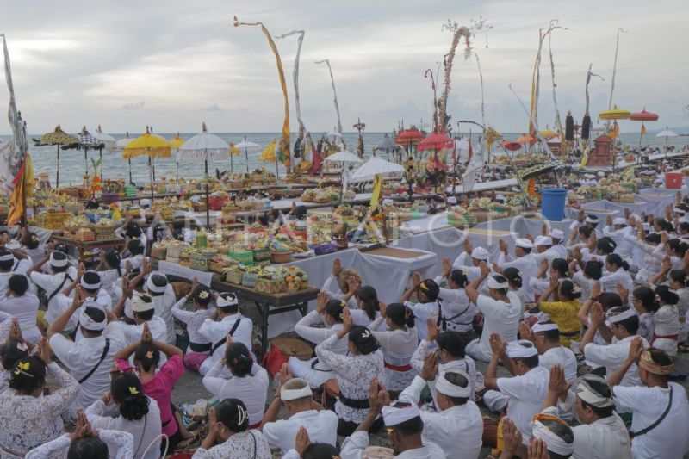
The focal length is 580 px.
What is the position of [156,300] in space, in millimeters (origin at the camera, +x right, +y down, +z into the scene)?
(-2470, 927, 7641)

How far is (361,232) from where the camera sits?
1124 cm

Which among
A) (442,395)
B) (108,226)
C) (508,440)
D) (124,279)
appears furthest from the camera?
(108,226)

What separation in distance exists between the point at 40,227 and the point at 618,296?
1112 cm

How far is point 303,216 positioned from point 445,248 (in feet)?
11.6

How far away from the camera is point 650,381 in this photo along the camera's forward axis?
4.76 metres

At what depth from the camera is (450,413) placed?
4.26 metres

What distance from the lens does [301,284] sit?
8172 mm

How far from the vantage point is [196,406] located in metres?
6.13

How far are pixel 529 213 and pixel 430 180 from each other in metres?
5.68

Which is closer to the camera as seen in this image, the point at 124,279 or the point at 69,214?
the point at 124,279

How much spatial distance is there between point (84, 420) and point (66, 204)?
478 inches

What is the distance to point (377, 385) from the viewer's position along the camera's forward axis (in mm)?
4039

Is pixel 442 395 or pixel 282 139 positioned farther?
pixel 282 139

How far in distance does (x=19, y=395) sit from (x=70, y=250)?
910 centimetres

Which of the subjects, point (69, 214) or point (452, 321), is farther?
point (69, 214)

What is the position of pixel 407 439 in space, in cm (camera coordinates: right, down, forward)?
(40, 132, 365)

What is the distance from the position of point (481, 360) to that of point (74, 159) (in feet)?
250

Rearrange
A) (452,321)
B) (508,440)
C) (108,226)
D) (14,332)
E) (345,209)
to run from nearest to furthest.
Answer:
(508,440)
(14,332)
(452,321)
(108,226)
(345,209)

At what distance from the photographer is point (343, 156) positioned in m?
16.0

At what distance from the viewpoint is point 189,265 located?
9211 mm

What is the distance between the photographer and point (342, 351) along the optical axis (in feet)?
20.0

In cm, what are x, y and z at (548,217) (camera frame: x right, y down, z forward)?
(506, -30, 1445)
